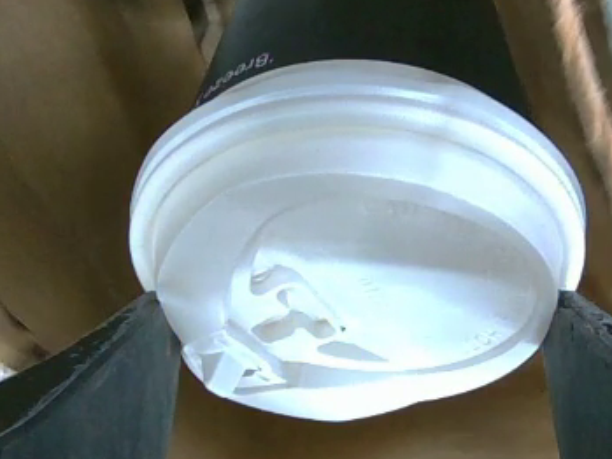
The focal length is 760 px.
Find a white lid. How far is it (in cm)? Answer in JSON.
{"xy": [362, 219], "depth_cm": 12.5}
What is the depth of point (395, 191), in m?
0.121
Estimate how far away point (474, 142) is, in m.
0.123
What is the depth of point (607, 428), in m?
0.107
